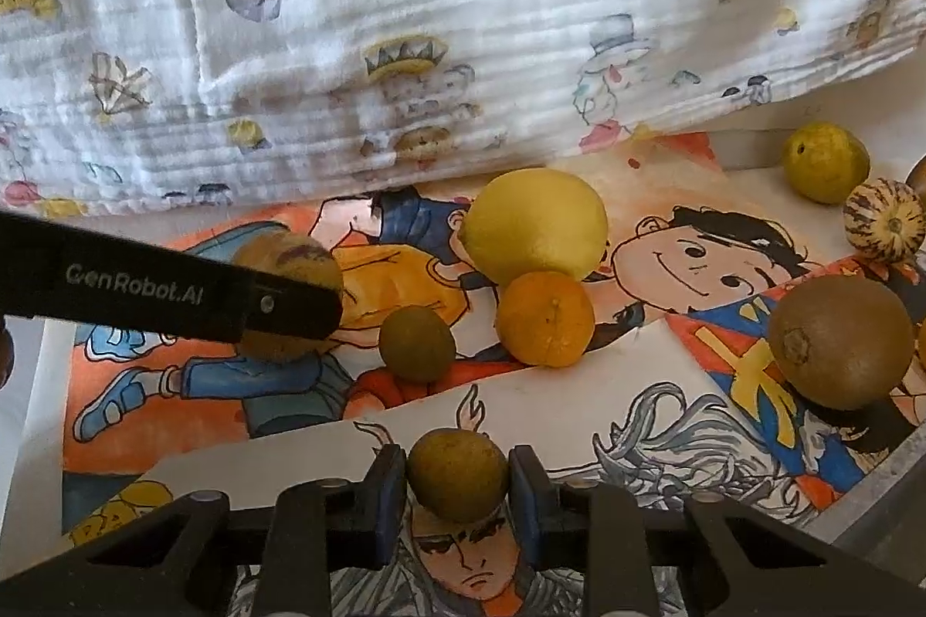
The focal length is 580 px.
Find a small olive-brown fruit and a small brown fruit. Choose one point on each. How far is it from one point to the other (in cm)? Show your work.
Small olive-brown fruit: pixel (456, 472), depth ≈ 13.2 cm
Small brown fruit: pixel (416, 344), depth ≈ 21.0 cm
Difference across the image ≈ 3.1 cm
Depth difference = 21.0 − 13.2 = 7.8 cm
Straight-line distance = √(difference across the image² + depth difference²) = √(3.1² + 7.8²) = 8.4 cm
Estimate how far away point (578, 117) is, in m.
0.284
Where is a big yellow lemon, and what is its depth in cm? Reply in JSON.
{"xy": [532, 235], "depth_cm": 22.8}
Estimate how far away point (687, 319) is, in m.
0.236
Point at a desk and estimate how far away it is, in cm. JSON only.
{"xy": [42, 393], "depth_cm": 21.6}
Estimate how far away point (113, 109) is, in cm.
21.6
